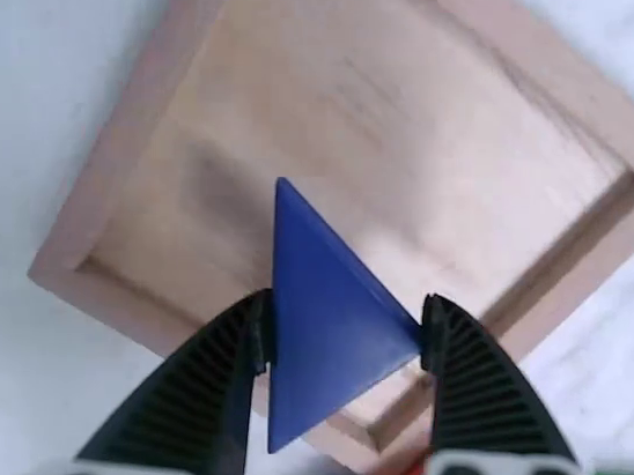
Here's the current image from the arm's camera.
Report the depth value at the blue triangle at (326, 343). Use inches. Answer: approx. 5.0 in
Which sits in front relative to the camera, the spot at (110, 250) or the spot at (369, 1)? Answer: the spot at (369, 1)
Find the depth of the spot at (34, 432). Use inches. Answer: approx. 7.3 in
